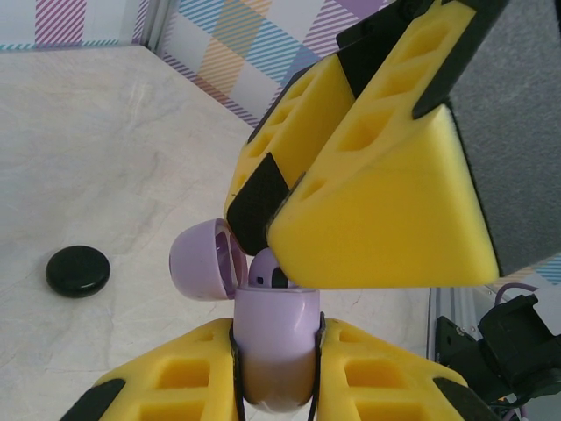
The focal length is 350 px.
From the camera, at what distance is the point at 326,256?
65mm

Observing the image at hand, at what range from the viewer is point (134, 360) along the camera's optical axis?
0.07 m

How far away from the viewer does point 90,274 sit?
29.4cm

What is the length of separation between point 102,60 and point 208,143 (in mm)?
234

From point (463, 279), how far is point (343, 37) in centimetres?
9.5

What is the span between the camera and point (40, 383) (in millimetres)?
241

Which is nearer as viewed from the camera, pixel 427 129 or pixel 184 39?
pixel 427 129

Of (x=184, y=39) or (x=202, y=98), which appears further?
(x=184, y=39)

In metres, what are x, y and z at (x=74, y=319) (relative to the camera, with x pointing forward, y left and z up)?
(0.280, 0.165, -0.089)

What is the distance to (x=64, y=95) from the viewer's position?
1.537 ft

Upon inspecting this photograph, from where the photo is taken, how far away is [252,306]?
73mm

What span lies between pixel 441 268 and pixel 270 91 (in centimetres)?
69.7

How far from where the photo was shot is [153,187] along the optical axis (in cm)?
42.9

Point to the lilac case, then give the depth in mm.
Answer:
(275, 342), 72 mm

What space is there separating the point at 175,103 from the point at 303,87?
537 millimetres

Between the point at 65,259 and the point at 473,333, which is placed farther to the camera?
the point at 473,333

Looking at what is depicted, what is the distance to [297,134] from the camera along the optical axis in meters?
0.10

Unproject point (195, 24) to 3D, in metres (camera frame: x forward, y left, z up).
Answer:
(0.706, 0.165, 0.387)
